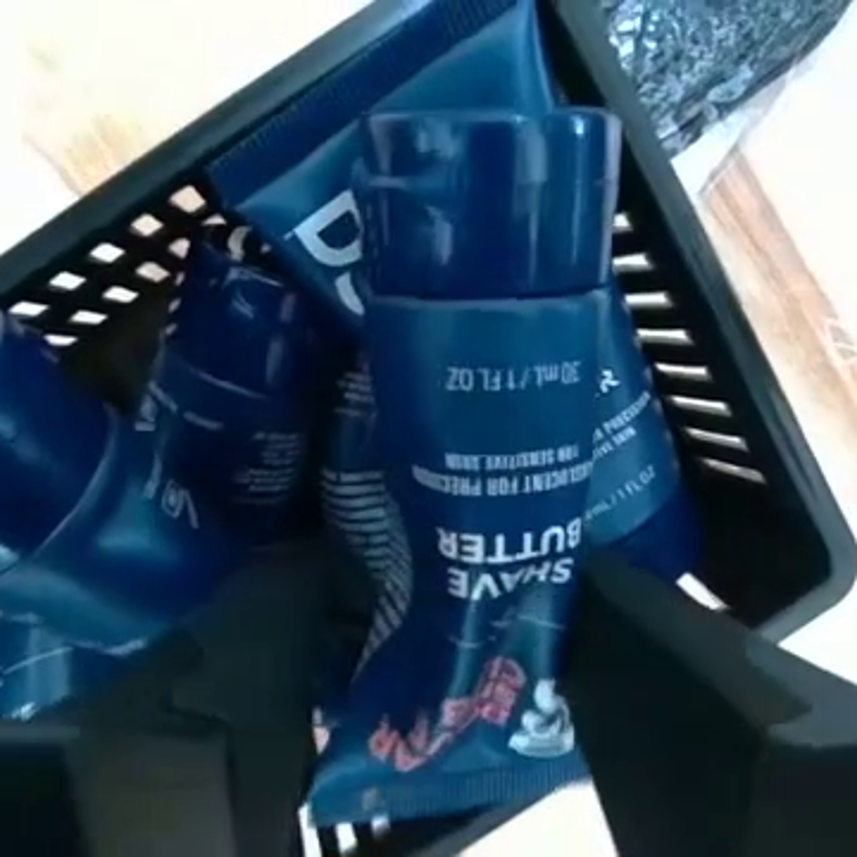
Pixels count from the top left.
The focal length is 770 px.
left or right the black slatted tray at (746, 453):
right
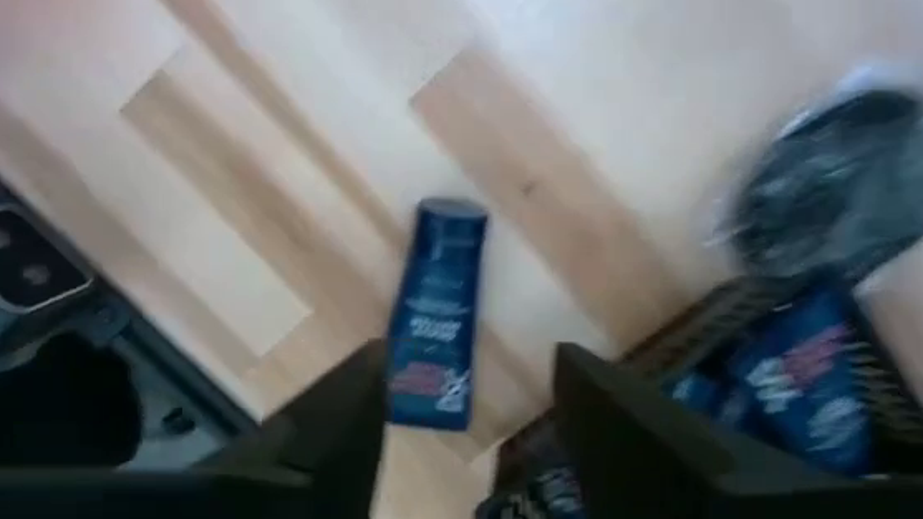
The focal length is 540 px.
left or right the black tray at (768, 383):
right
